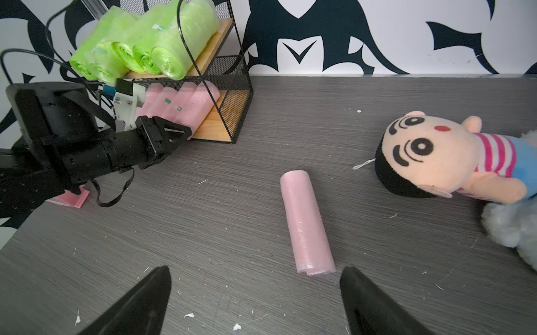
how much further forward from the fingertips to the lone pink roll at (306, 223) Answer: 5.6 inches.
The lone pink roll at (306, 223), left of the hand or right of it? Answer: Right.
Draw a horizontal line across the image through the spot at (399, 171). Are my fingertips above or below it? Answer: Below.
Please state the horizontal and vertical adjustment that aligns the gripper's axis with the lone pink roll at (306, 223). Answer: Right 2.6 inches and down 3.7 inches.
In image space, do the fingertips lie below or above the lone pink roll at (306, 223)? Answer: Below.
